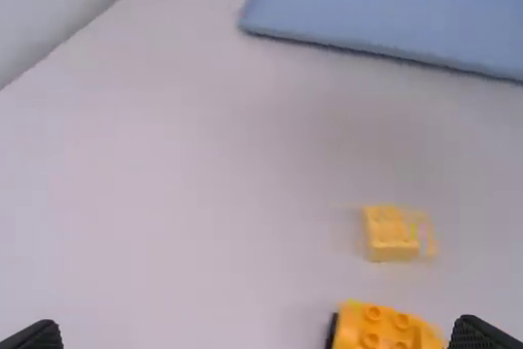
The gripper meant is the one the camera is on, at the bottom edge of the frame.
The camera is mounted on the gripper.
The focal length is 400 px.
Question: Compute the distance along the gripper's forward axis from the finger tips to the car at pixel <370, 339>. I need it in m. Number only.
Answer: 0.092

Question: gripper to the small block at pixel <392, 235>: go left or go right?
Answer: right

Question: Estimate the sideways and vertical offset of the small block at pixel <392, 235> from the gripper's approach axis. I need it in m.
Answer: right: 0.092, down: 0.071

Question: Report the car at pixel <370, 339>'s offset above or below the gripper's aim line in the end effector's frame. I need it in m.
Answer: down: 0.095

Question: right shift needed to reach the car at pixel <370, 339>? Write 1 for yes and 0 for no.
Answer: 1

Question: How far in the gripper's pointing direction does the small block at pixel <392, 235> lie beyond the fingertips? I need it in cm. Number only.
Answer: 16.1

